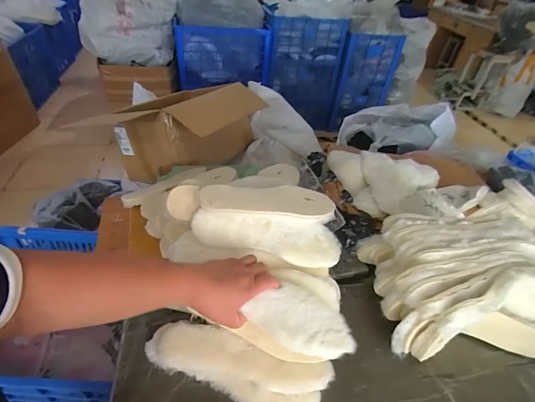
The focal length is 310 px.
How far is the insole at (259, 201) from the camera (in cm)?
59.2
